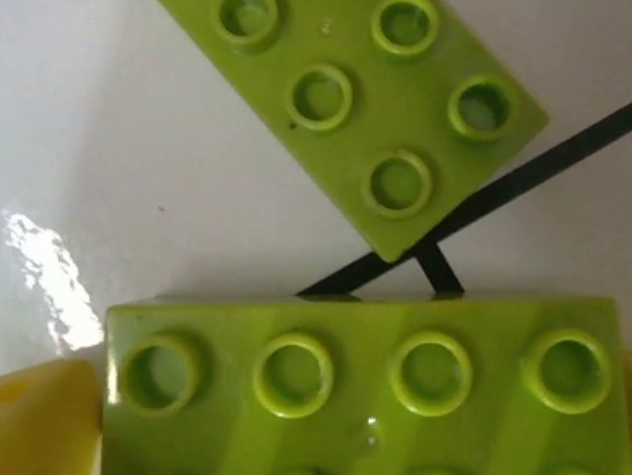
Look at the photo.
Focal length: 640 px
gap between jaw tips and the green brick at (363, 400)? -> 1.9 cm
